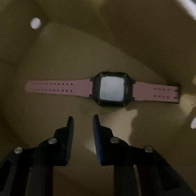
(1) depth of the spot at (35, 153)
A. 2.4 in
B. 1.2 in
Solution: A
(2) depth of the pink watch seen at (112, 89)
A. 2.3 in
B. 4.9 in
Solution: B
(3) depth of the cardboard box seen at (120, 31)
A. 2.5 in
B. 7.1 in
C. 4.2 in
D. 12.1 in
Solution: C
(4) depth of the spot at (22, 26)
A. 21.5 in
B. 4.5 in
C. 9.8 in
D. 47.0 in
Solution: B
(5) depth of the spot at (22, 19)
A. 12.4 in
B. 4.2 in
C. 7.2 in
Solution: B
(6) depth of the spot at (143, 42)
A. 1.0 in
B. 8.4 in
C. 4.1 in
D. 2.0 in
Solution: C
